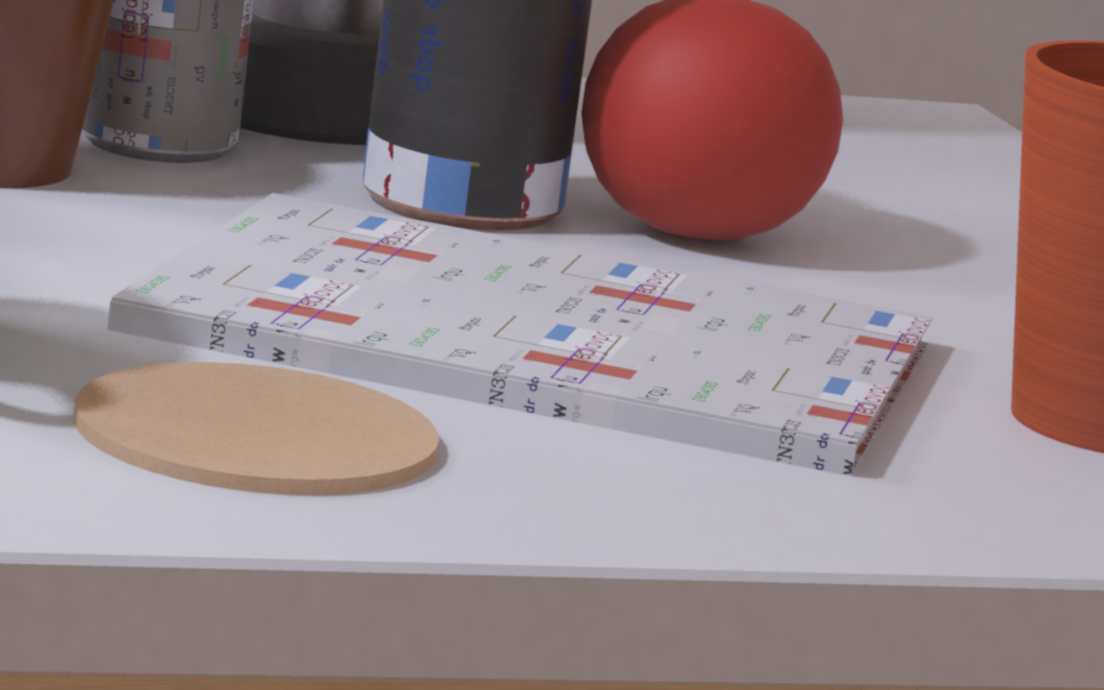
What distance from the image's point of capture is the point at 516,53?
1132 mm

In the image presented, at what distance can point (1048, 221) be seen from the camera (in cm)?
99.3

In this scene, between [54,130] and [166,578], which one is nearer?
[166,578]

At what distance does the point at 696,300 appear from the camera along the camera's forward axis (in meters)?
1.066

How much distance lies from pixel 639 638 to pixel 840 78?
3.921m

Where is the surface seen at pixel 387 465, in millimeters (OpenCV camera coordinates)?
(-41, 30, 898)

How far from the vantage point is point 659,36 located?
114.3cm

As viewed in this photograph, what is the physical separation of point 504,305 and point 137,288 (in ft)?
0.348

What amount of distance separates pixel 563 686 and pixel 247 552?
2481 mm

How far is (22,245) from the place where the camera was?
1.064 metres

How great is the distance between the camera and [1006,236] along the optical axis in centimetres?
123.3

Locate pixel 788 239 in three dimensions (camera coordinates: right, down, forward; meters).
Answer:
(0.078, -0.035, 1.190)

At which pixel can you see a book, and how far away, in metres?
(536, 329), 1.014 metres

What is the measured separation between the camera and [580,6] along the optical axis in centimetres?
114.4

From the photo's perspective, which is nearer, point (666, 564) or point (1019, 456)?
point (666, 564)

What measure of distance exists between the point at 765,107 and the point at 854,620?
11.45 inches

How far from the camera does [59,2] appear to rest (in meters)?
1.105

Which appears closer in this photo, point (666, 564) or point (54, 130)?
point (666, 564)
